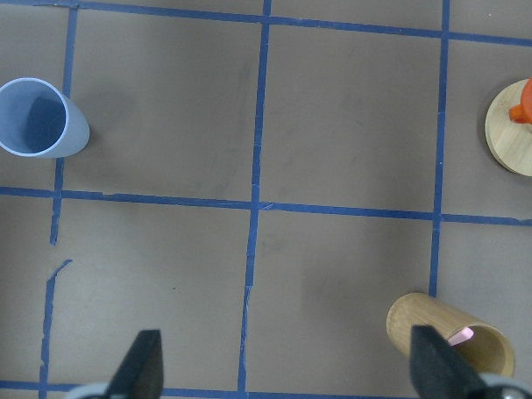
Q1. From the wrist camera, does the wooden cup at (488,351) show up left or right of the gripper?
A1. Right

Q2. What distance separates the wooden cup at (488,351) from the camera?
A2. 17.0 in

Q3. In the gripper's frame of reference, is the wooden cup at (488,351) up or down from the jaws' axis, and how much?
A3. Down: 5.5 in

